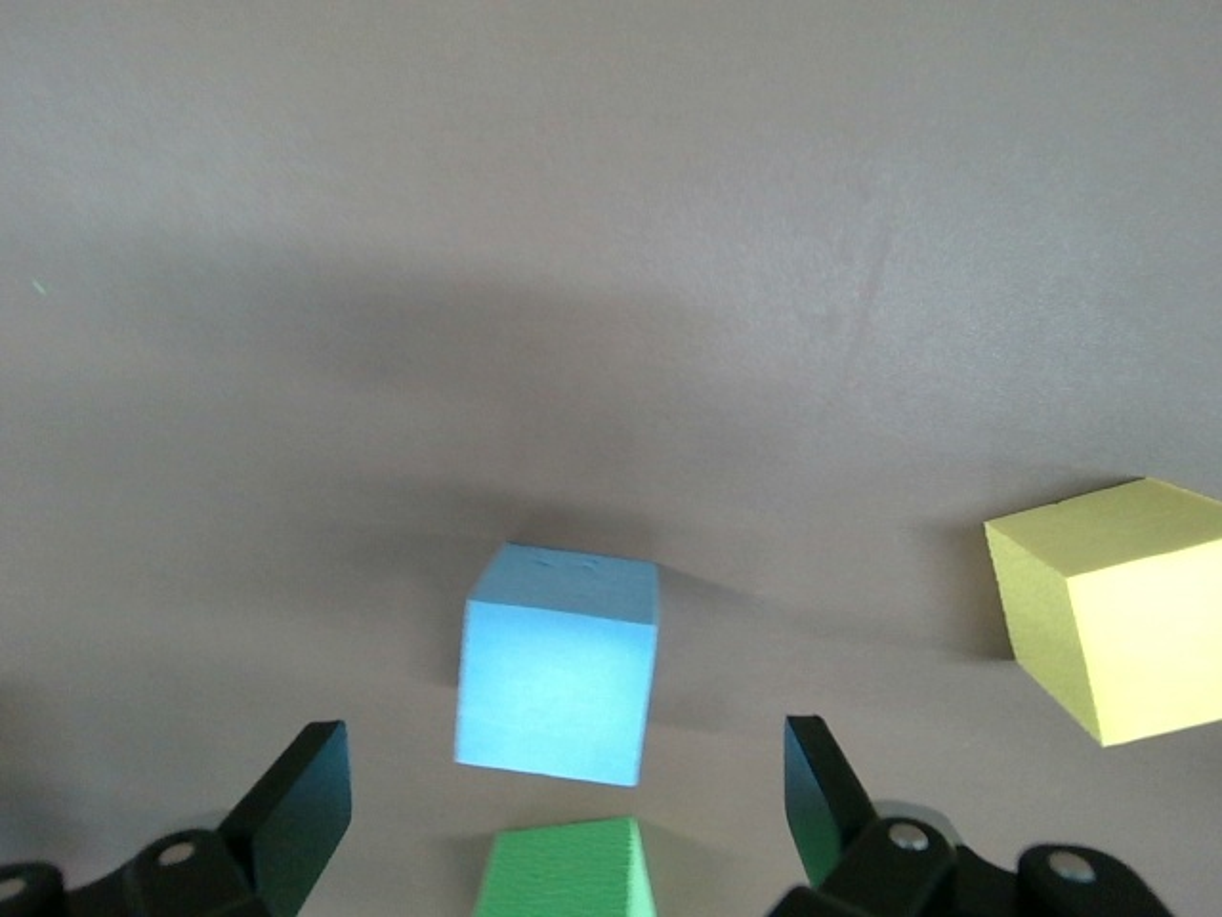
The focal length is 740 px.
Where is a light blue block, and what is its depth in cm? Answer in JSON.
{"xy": [562, 621], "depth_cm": 23.4}
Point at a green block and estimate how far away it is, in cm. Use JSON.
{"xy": [566, 870], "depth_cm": 29.0}
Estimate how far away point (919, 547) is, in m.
0.28
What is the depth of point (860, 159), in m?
0.25
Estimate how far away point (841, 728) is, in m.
0.30
